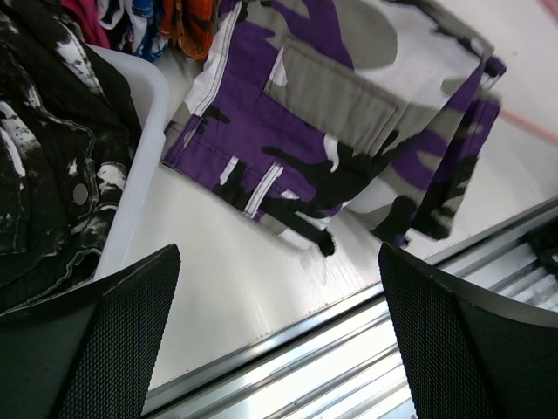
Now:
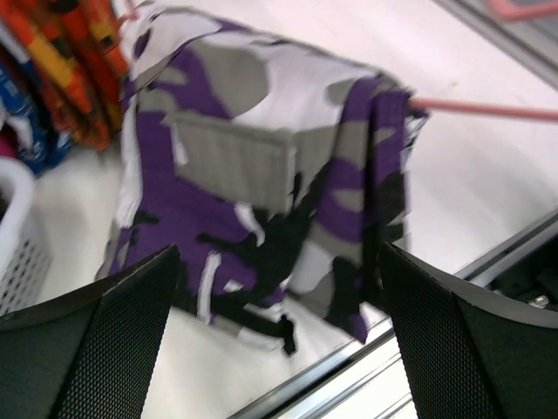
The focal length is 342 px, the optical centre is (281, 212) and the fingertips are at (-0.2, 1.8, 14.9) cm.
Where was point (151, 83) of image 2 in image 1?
[268, 1]
